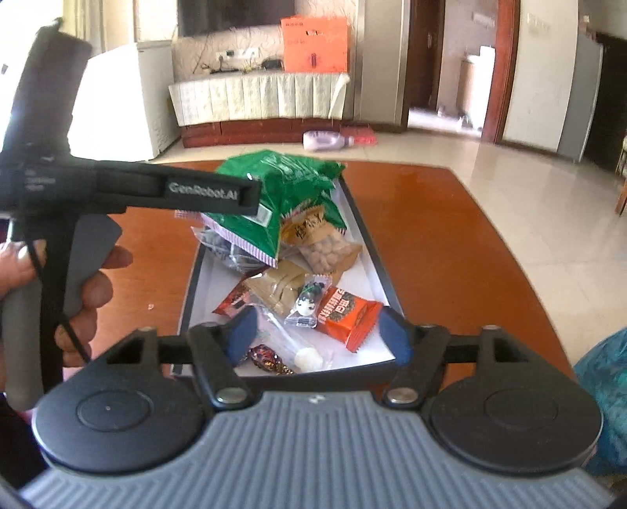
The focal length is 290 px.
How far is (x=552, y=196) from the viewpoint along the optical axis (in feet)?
4.879

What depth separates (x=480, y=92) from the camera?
244.3 cm

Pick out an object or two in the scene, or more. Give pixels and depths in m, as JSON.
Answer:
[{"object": "orange packet", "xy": [347, 313], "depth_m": 0.234}]

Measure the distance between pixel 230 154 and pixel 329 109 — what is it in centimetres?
70.8

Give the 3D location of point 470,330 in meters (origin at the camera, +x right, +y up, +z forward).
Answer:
(0.145, -0.086, 0.245)

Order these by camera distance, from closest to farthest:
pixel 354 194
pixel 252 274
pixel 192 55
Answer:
pixel 252 274 < pixel 354 194 < pixel 192 55

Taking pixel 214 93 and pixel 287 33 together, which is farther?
pixel 214 93

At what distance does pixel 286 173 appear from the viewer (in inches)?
9.97

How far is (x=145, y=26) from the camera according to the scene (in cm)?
160.9

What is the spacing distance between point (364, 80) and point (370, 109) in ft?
0.791

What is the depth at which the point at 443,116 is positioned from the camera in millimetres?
2888

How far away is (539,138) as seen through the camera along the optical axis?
2.099 meters

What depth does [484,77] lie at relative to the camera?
230.5 cm

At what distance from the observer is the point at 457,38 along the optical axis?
2.553 m

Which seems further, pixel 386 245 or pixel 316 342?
pixel 386 245

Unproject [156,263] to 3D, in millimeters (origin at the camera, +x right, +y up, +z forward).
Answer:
(-198, -26, 312)

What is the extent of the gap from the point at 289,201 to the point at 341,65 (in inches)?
65.74

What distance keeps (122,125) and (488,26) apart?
12.991 feet
